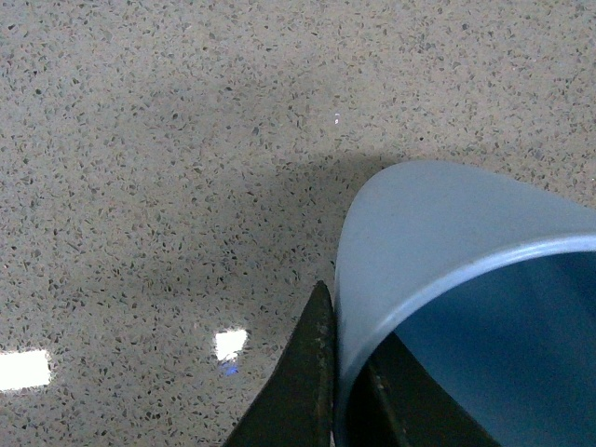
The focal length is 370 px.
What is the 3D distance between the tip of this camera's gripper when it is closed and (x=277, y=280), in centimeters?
7.9

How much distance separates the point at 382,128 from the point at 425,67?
0.04 m

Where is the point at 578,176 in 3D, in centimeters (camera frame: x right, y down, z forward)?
(14.5, -2.7, 19.0)

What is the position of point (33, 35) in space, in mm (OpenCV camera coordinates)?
(-128, -94, 179)

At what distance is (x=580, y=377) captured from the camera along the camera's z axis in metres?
0.11

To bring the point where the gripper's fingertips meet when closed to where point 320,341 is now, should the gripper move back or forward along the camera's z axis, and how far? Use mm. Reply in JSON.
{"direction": "back", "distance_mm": 28}

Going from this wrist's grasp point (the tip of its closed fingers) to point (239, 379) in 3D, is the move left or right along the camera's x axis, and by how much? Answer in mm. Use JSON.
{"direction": "left", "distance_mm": 36}

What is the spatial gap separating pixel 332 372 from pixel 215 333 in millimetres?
119

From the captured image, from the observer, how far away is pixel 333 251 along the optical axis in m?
0.18

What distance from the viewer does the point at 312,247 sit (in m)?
0.18

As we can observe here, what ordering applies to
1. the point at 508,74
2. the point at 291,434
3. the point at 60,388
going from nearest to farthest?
the point at 291,434
the point at 60,388
the point at 508,74

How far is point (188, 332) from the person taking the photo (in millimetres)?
175

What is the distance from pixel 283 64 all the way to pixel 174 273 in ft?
0.38

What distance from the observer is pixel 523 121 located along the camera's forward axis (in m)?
0.19

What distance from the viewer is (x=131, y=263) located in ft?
0.57

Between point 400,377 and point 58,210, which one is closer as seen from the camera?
point 400,377

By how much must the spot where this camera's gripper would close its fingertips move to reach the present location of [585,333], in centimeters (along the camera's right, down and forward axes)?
(7.8, 1.0, 1.0)

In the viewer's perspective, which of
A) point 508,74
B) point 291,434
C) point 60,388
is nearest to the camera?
point 291,434

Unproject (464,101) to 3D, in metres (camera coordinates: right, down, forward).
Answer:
(0.085, -0.065, 0.188)

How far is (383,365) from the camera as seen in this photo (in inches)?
2.69

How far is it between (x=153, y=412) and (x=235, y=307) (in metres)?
0.06

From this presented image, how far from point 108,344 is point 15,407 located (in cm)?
4.9

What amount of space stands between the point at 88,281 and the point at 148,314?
0.03 metres

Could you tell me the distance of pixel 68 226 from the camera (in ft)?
0.57

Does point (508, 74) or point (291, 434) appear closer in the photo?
point (291, 434)

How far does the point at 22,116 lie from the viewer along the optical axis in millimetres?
176

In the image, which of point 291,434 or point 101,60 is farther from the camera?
point 101,60
